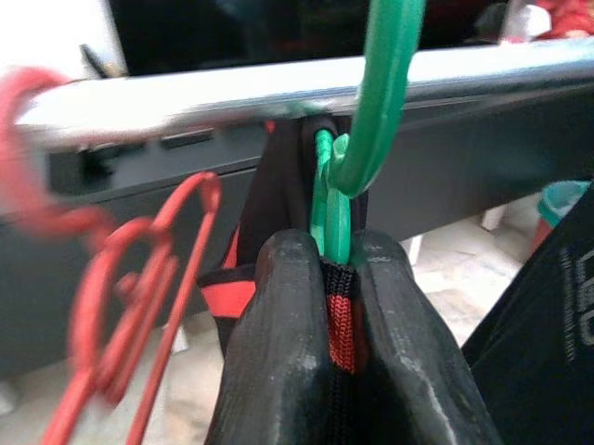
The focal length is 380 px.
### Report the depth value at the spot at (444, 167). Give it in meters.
0.837 m

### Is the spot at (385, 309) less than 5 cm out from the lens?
no

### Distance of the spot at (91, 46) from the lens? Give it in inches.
30.2 in

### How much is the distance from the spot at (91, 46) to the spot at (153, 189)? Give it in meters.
0.427 m

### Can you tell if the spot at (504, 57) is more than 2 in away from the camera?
yes

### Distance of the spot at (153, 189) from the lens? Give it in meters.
0.558 m

